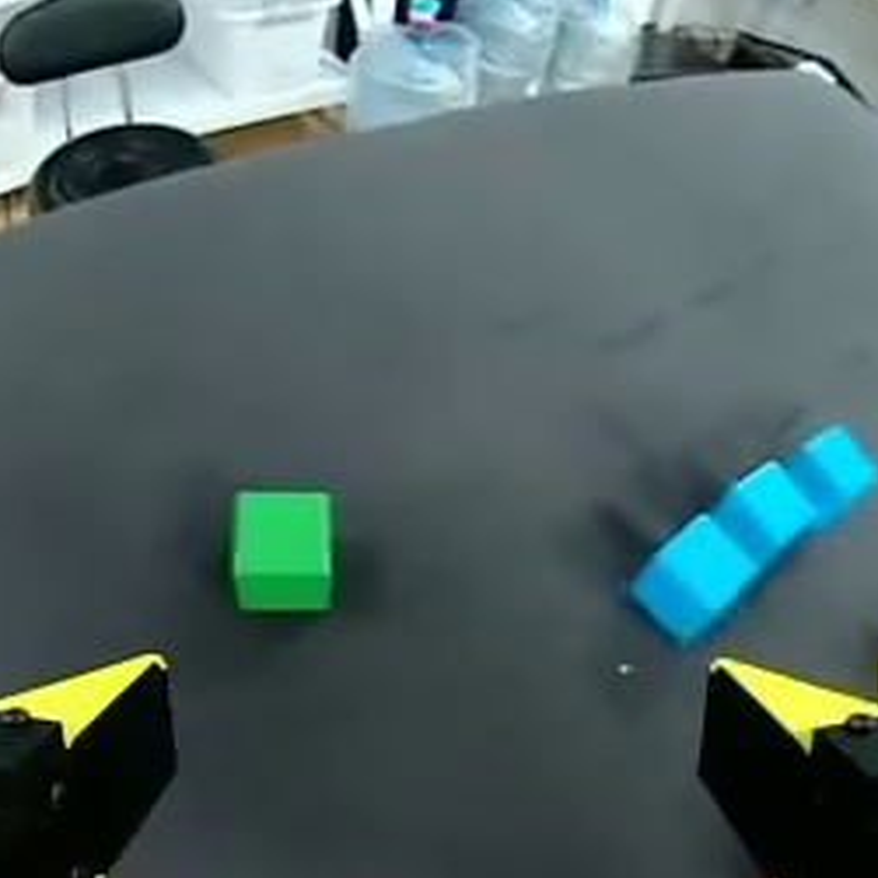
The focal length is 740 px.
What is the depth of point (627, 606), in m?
0.262
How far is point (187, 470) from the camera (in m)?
0.269
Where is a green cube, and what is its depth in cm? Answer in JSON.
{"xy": [281, 547], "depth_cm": 22.5}
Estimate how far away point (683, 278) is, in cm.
40.1
